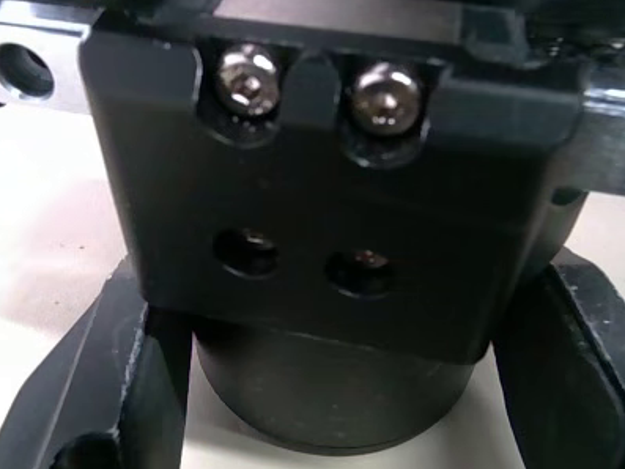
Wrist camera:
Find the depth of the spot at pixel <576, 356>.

around 2.6 inches

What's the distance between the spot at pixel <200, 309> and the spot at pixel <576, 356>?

around 1.6 inches

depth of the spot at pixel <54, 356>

around 2.5 inches

